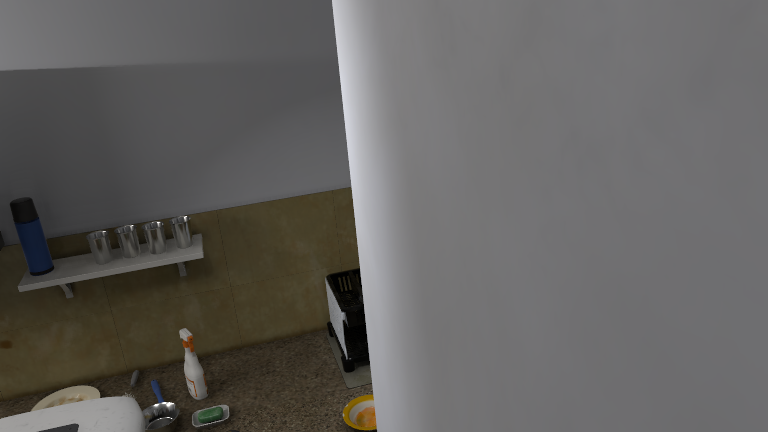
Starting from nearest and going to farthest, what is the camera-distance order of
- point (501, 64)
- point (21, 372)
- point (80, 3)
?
point (501, 64), point (80, 3), point (21, 372)

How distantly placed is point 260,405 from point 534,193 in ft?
6.795

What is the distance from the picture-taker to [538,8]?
351 mm

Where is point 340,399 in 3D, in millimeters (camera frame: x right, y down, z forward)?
(-155, 652, 2268)

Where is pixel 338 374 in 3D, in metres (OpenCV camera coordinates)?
(-0.172, 0.598, 2.408)

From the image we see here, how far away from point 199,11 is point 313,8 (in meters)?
0.393

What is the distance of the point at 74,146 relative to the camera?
2205mm

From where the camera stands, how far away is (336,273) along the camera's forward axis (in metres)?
2.585

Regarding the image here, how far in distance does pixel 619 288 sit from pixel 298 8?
2.129m

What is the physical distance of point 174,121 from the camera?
2271mm

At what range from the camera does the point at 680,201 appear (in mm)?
269

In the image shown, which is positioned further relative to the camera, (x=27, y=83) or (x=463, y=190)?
(x=27, y=83)

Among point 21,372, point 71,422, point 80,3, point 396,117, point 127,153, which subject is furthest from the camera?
point 21,372

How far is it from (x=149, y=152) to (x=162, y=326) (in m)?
0.699

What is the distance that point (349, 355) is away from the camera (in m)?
2.411

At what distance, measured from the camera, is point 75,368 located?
8.081 ft

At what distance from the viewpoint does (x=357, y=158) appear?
2.859 feet

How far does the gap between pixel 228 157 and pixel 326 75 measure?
0.474m

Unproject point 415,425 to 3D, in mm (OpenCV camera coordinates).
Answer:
(40, 269, 819)

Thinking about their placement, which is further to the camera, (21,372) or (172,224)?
(21,372)

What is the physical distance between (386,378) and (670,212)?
2.379 feet

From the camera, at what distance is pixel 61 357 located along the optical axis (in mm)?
2433

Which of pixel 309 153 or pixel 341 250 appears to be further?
pixel 341 250
